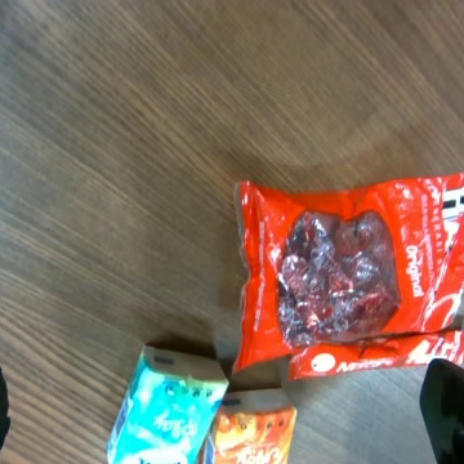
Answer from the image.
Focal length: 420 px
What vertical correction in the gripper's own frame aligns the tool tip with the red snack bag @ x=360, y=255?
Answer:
3.9 cm down
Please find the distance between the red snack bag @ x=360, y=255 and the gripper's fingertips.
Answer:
15.5 cm
